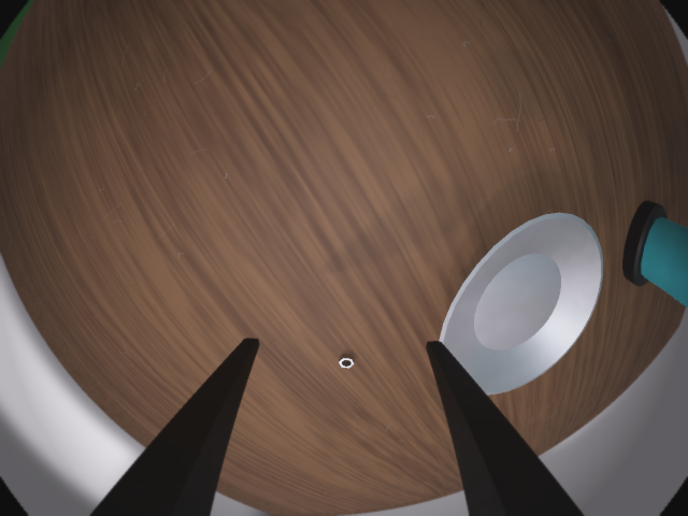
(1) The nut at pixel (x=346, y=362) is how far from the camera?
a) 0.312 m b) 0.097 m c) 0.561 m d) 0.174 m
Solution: d
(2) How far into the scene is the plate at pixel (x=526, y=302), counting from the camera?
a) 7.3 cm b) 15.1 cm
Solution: b
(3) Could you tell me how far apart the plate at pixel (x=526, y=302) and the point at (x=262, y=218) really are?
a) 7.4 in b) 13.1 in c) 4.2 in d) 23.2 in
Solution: a
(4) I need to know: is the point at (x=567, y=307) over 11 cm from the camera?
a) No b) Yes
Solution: b
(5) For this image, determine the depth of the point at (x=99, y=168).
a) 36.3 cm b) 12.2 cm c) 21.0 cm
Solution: b
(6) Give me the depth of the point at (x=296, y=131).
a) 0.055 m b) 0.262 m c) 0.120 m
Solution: c
